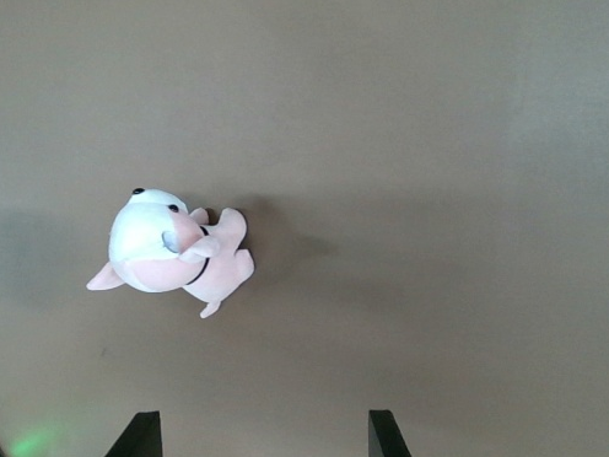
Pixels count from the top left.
Is the target, the toy near (165,247), left or right of where the fingers are? -> Left.
How far past the fingertips, in the pointing direction, is the toy near (165,247)? -> 330 mm.
In the camera's picture, would you move the gripper up or down to point at the toy near (165,247)? -> Up.
